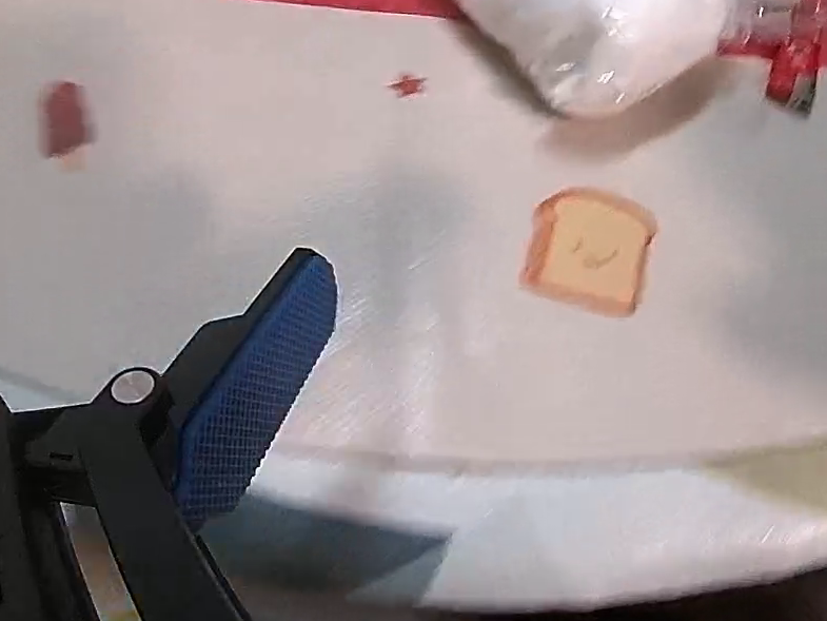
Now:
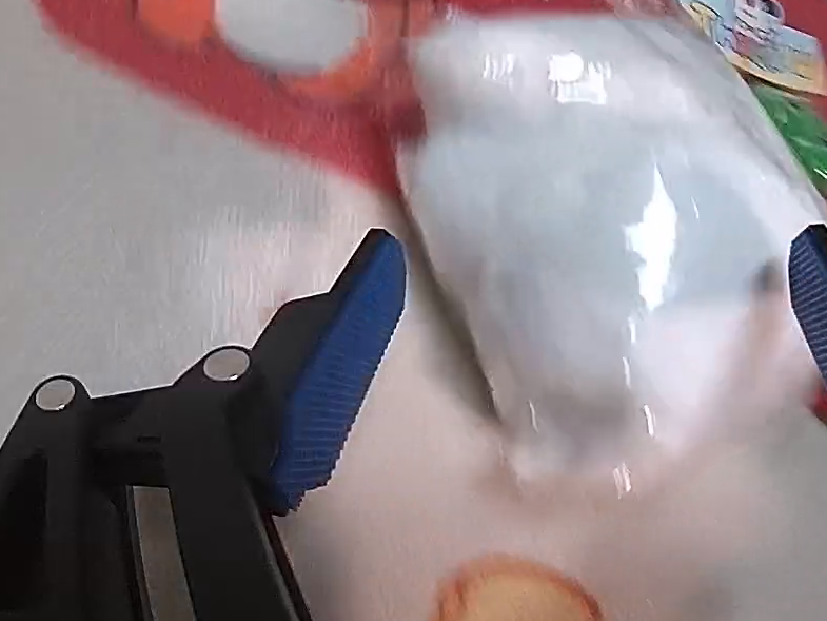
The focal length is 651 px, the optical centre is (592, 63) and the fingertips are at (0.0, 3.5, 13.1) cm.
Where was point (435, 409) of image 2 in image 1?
[505, 110]
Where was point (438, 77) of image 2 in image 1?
out of view
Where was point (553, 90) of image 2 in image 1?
out of view
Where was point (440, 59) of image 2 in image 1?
out of view
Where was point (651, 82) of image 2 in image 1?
out of view
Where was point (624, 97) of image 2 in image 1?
out of view
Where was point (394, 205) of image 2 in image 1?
[458, 18]
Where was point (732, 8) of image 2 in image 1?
out of view
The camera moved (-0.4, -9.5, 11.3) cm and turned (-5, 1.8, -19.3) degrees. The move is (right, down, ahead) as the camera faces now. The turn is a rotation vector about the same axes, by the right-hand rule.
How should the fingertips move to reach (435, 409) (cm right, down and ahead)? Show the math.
Same point in image 1: (505, 110)
Lens distortion: too large to triangulate
Estimated depth ≈ 13.1 cm
Right of the camera ≈ -3.6 cm
Down from the camera ≈ 8.0 cm
Offset = (right, down, depth) - fingertips = (-3.6, 8.0, 13.1) - (0.0, 3.5, 13.1) = (-3.6, 4.5, 0.0) cm
Would the fingertips close on that exact spot? no
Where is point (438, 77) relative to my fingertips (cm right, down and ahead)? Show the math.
Same point in image 1: out of view, so can't triangulate
Estimated depth ≈ 13.6 cm
Right of the camera = (x - centre x) × depth / focal length = (438 - 592) × 13.6 / 651 = -3.2 cm
Down from the camera = (y - centre y) × depth / focal length = (77 - 63) × 13.6 / 651 = 0.3 cm
Offset = (right, down, depth) - fingertips = (-3.2, 0.3, 13.6) - (0.0, 3.5, 13.1) = (-3.2, -3.2, 0.5) cm
Would the fingertips close on that exact spot? no
